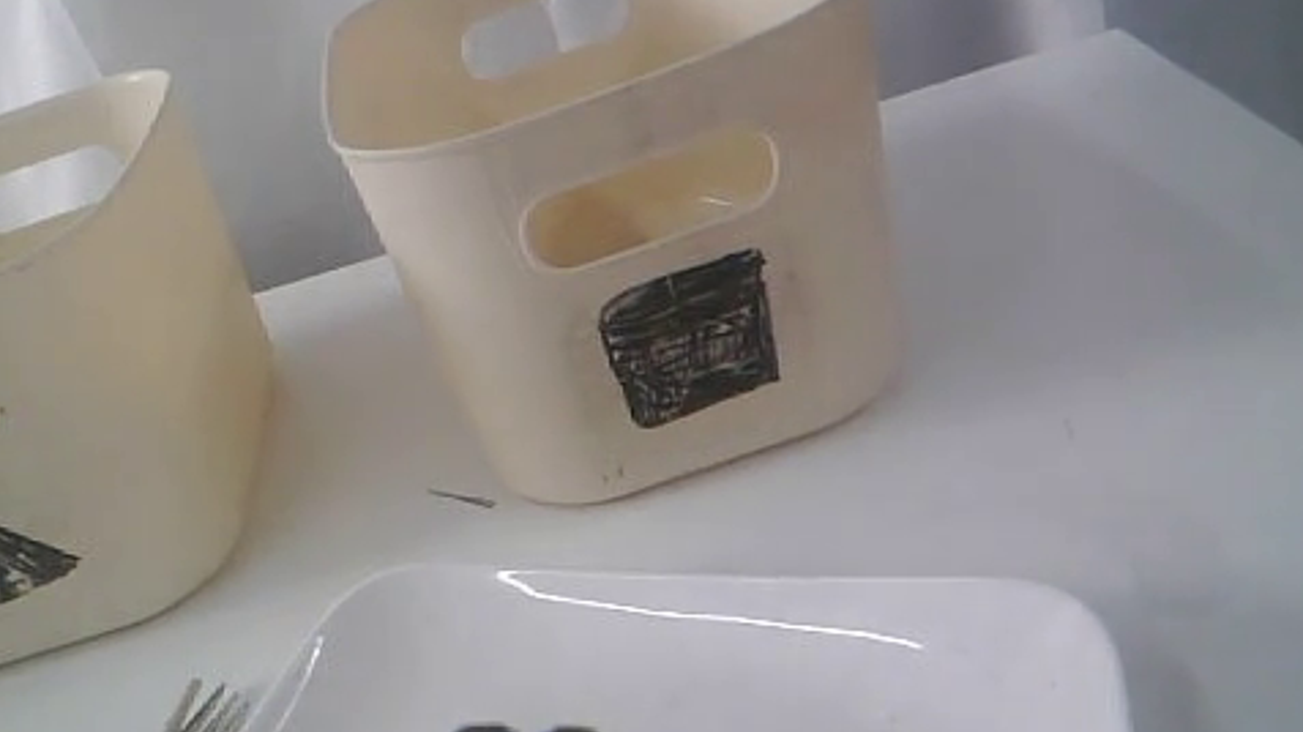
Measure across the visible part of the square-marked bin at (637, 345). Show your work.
True size: about 13.7 cm
Edges: (400, 274), (877, 115)
Size in pixels = sqrt((877 - 400)^2 + (274 - 115)^2) = 503 px
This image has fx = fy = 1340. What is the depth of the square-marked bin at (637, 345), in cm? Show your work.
Depth = focal length * true size / size in pixels = 1340 * 13.7 / 503 = 36.5 cm
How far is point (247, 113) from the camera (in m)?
0.722
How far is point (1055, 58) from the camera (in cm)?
60.8
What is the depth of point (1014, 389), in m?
0.402
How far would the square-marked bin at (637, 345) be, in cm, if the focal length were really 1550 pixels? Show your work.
Depth = focal length * true size / size in pixels = 1550 * 13.7 / 503 = 42.2 cm
